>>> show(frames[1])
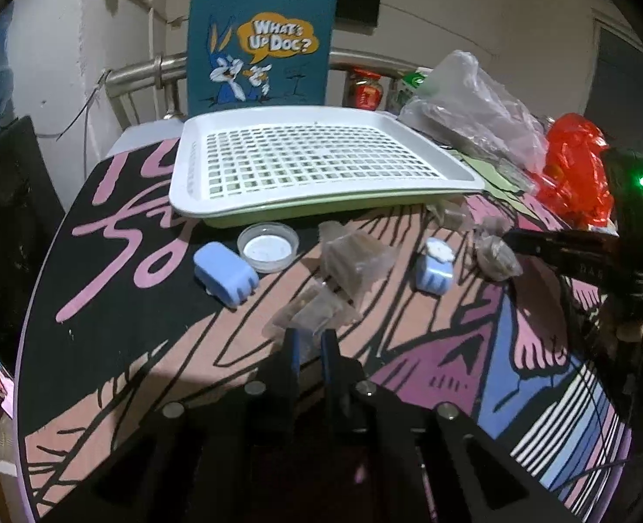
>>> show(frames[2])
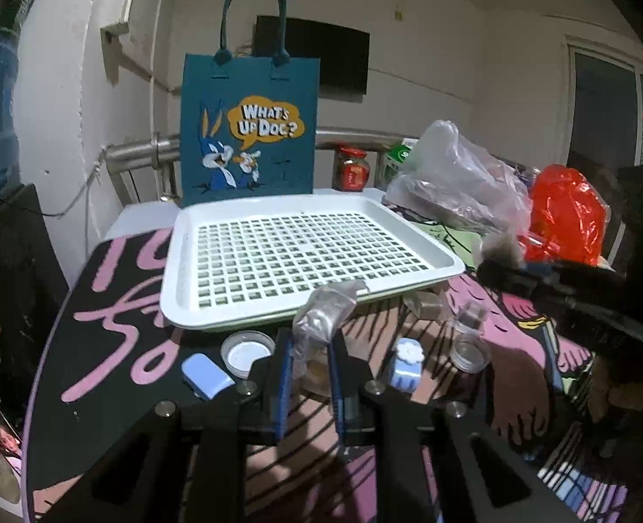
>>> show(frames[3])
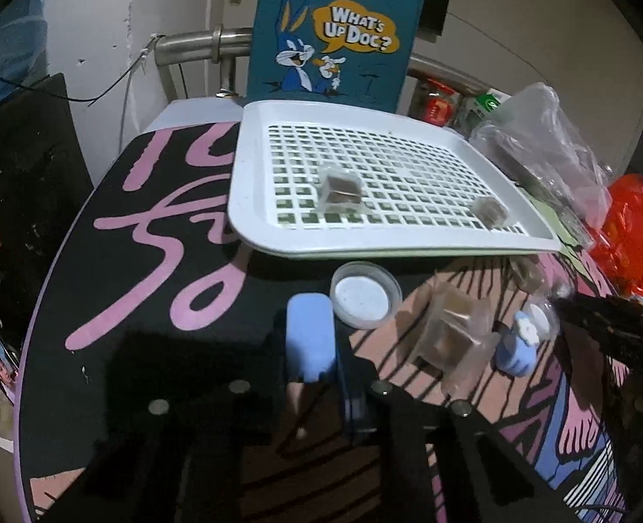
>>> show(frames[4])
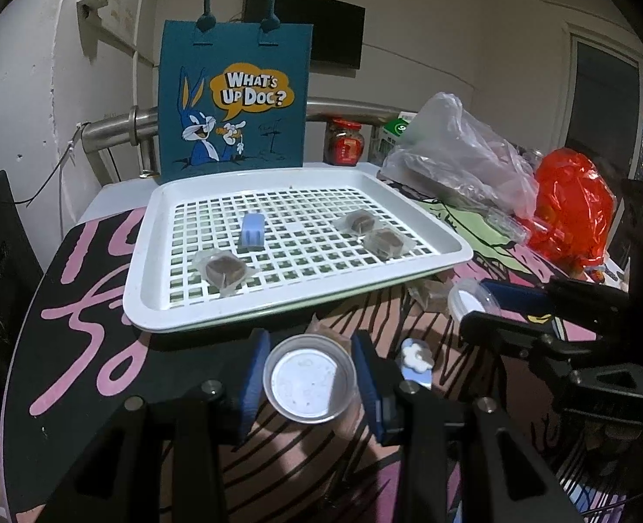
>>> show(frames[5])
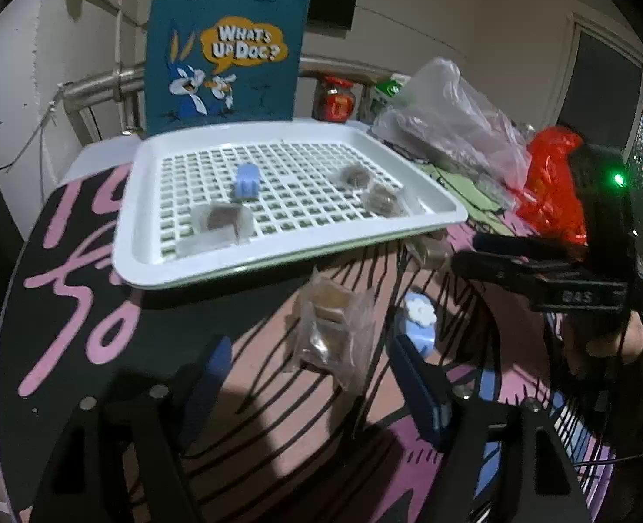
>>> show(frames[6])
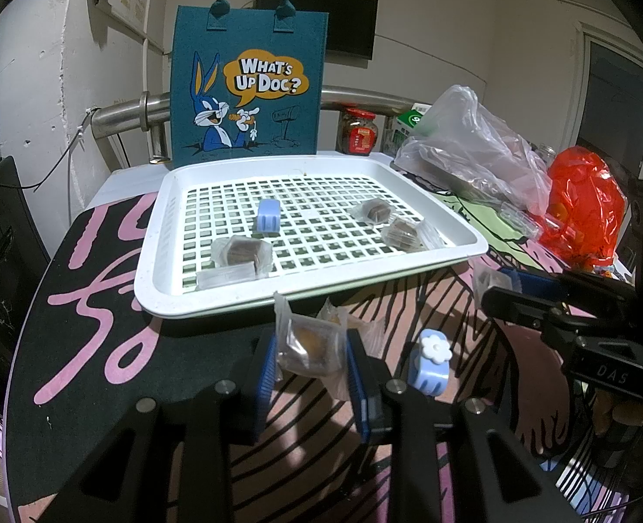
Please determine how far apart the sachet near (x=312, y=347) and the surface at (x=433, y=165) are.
44 cm
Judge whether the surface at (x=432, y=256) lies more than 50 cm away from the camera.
No
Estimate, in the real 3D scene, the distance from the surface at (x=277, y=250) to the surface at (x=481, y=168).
41 cm
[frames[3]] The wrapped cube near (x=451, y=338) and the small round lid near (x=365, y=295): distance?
6 cm
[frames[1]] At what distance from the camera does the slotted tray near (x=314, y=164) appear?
27 cm
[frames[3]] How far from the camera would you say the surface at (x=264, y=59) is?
31 cm
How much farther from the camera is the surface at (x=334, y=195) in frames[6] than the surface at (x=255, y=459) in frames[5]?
23 cm
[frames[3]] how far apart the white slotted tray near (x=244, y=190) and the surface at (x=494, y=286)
20 cm
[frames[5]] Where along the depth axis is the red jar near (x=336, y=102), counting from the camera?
48 cm
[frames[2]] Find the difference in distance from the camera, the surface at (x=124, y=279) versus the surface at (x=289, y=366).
15 cm
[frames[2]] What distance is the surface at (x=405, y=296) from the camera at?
25 cm
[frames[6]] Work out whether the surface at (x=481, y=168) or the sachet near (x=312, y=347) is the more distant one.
The surface at (x=481, y=168)
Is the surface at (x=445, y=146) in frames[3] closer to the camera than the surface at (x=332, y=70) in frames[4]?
Yes
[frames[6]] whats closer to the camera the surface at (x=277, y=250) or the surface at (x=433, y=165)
The surface at (x=277, y=250)
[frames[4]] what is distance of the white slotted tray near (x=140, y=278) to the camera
16 cm
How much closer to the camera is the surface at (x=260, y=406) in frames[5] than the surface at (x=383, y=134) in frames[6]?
48 cm
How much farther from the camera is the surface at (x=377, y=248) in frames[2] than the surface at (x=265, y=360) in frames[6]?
25 cm
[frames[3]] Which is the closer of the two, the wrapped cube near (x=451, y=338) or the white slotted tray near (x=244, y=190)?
The wrapped cube
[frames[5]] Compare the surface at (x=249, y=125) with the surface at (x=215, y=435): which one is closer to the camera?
The surface at (x=215, y=435)
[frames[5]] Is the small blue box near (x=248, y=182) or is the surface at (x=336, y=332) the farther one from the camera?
The small blue box near (x=248, y=182)
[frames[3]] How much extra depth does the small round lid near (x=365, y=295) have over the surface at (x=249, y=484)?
7 cm
